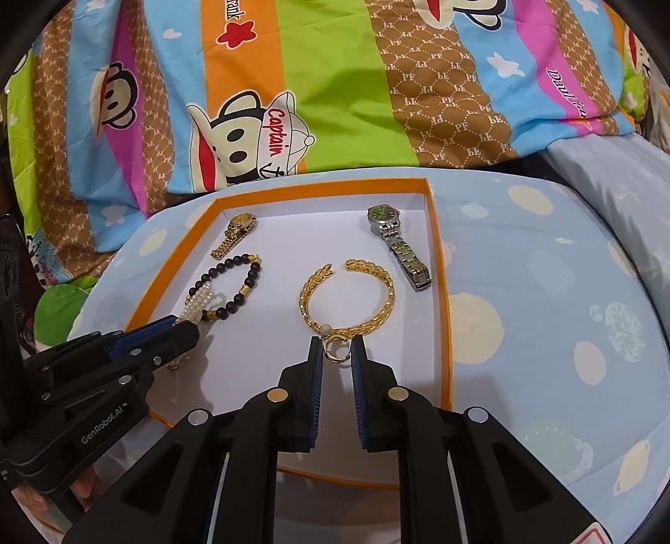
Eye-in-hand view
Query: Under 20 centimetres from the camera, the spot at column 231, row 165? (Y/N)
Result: N
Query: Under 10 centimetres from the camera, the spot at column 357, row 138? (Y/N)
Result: N
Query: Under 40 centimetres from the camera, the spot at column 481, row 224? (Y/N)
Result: Y
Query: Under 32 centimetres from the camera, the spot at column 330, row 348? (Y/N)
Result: Y
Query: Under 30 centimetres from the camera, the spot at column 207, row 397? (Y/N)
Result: Y
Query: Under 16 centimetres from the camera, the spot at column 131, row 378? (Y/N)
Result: Y
